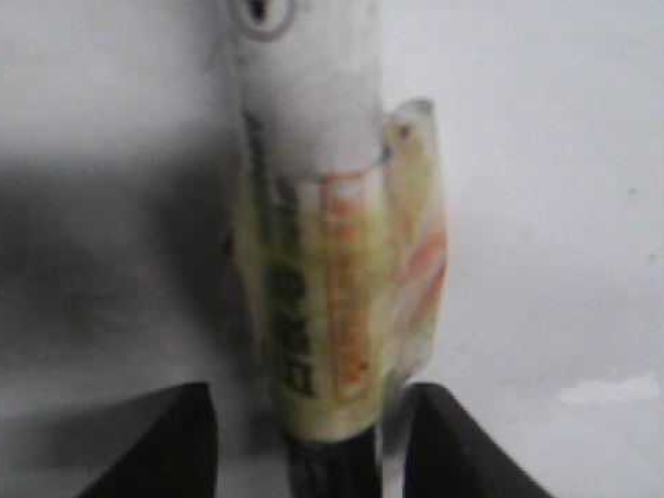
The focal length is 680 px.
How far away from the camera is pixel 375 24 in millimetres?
67

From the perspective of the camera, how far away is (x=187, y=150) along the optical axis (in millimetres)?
93

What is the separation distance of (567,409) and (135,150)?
0.089 metres

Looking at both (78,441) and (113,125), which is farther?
(78,441)

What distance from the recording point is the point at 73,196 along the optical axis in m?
0.095

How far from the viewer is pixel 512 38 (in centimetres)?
8.8

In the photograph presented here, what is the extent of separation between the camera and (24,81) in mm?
86

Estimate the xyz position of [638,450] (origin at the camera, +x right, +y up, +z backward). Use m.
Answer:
(0.059, -0.039, -0.135)

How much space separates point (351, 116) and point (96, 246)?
0.052 m

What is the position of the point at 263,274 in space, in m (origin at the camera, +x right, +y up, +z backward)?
(-0.007, -0.003, -0.075)

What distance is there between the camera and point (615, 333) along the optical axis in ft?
0.387

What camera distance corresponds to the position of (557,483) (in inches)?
5.46

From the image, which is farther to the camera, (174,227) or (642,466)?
(642,466)

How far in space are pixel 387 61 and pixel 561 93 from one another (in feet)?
0.081

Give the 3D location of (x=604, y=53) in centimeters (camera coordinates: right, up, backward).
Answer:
(3.6, 2.6, -9.1)

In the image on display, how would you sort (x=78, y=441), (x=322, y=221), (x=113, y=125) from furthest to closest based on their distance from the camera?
1. (x=78, y=441)
2. (x=113, y=125)
3. (x=322, y=221)

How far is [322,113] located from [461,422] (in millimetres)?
56

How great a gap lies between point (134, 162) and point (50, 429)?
5.4 centimetres

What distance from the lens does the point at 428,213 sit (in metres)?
0.093

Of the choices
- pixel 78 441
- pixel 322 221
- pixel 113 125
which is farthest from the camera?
pixel 78 441

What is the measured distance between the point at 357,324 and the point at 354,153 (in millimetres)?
21

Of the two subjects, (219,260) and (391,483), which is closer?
(219,260)

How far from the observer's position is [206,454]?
0.319ft
